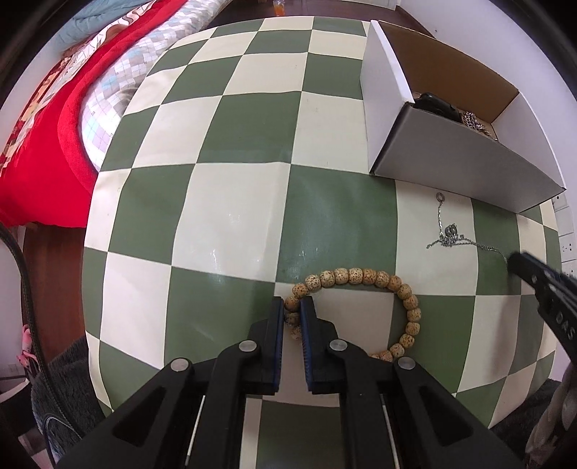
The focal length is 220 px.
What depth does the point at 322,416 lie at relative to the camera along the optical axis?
0.116m

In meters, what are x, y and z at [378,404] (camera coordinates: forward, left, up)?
(0.049, -0.026, -0.047)

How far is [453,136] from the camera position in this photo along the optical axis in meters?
0.086

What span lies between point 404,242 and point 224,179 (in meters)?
0.135

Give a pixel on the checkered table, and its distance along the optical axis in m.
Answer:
(230, 151), 0.157 m

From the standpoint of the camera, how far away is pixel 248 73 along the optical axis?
6.95 inches

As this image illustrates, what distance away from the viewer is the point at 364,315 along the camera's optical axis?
0.423 ft

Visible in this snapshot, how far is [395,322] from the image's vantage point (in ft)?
0.416

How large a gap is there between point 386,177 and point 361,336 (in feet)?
0.365

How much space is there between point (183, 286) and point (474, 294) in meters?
0.218

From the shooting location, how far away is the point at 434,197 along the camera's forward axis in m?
0.141

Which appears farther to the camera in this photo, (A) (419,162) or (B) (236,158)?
(B) (236,158)

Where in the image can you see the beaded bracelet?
(371, 277)

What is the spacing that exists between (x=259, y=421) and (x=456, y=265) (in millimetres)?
182

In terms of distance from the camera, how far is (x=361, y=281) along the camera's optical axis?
131 mm

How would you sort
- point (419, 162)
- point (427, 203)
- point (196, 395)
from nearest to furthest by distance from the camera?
1. point (196, 395)
2. point (419, 162)
3. point (427, 203)

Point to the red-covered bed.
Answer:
(47,144)

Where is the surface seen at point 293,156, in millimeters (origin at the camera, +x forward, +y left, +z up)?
(152, -3, 65)

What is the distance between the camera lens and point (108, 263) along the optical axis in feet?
0.477

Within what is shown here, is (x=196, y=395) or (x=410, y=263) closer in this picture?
(x=196, y=395)
